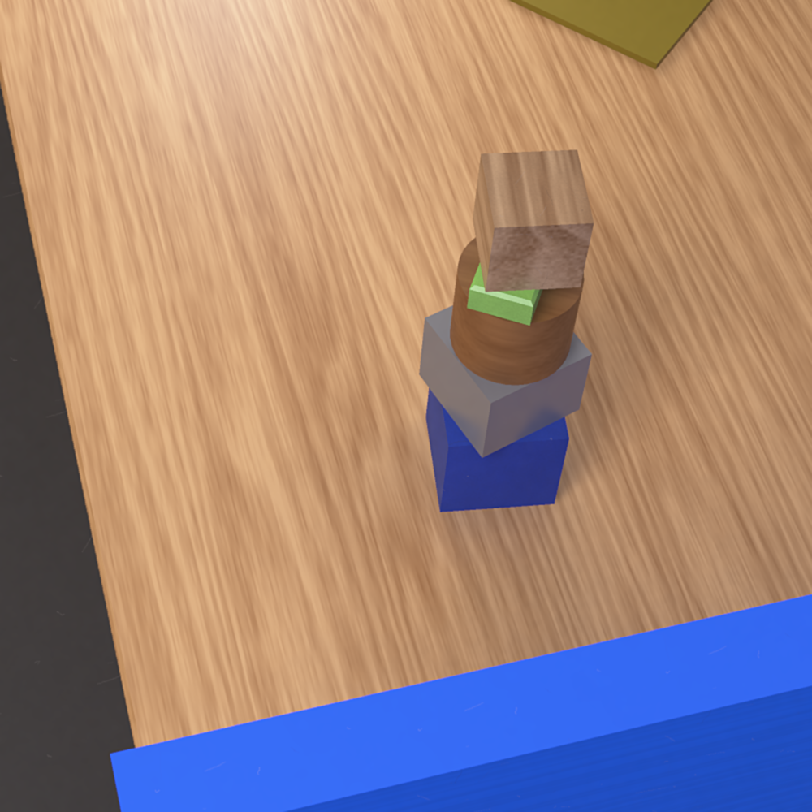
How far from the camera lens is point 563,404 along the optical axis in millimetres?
745

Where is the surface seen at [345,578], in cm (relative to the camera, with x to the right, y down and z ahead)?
(-2.6, 7.5, 76.2)

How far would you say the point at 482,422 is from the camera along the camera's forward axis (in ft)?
2.373

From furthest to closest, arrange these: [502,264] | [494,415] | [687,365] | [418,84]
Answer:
[418,84], [687,365], [494,415], [502,264]

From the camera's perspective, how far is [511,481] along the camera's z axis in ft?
2.527

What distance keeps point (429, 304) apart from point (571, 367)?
0.146 metres

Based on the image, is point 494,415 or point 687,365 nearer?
point 494,415

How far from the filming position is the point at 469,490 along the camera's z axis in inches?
30.41

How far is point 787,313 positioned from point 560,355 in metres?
0.197

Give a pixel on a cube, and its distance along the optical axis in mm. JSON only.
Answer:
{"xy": [532, 220], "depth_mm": 642}

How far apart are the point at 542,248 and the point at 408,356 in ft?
0.630

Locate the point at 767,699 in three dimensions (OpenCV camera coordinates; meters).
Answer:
(0.074, 0.060, 0.361)

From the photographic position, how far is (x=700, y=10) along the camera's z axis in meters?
0.981

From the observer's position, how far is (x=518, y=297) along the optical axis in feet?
2.194

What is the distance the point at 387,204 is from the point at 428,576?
0.713 ft

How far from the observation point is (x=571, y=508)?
789 mm

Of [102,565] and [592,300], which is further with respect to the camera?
[592,300]

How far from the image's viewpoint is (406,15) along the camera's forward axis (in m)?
0.972
